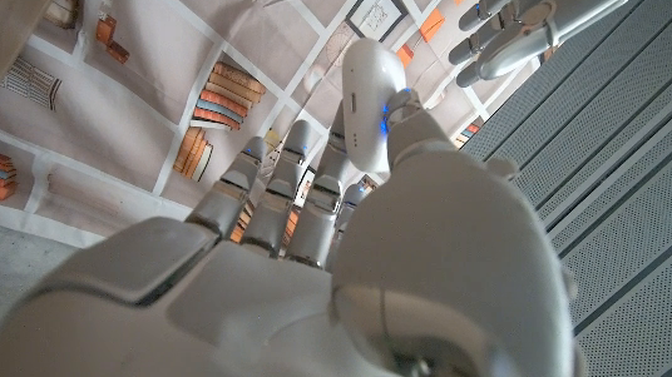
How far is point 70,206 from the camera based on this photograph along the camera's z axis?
1.937 feet

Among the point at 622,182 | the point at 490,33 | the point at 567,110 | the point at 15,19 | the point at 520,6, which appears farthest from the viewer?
the point at 567,110

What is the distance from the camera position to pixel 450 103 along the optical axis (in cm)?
77.5

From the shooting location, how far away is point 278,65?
0.591 metres

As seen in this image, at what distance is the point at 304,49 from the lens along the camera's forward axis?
597mm

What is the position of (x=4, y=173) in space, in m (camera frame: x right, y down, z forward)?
(-0.653, -0.027, 0.525)

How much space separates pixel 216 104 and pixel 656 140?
162.9 cm

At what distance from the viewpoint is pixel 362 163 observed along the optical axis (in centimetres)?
14.2

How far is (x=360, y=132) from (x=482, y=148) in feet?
5.816

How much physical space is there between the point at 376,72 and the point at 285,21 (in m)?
0.526

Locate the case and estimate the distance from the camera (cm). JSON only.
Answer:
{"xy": [372, 84], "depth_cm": 13.0}

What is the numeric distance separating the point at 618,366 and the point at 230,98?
1350 mm

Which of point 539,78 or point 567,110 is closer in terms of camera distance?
point 567,110

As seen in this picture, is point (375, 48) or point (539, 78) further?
point (539, 78)

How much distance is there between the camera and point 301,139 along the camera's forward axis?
0.525 feet

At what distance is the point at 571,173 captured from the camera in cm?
129.3

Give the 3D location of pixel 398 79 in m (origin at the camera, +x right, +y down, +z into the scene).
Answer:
(0.030, -0.049, 0.138)

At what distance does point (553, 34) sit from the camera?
0.196m
